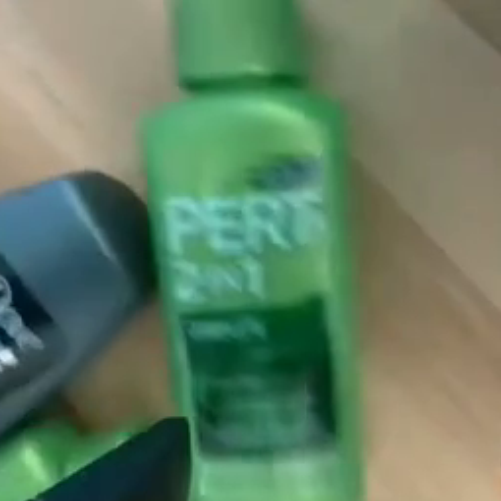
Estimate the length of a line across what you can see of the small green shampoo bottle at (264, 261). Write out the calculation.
Actual size ≈ 3.3 cm
Edges: (160, 267), (350, 257)
Size in pixels = sqrt((350 - 160)^2 + (267 - 257)^2) = 190 px
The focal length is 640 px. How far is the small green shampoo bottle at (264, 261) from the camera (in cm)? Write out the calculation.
Depth = focal length * actual size / size in pixels = 640 * 3.3 / 190 = 11.1 cm
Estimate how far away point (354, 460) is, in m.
0.12
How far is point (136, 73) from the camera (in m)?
0.13
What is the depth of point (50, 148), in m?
0.13
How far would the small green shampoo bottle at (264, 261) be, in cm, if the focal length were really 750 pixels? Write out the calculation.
Depth = focal length * actual size / size in pixels = 750 * 3.3 / 190 = 13.0 cm
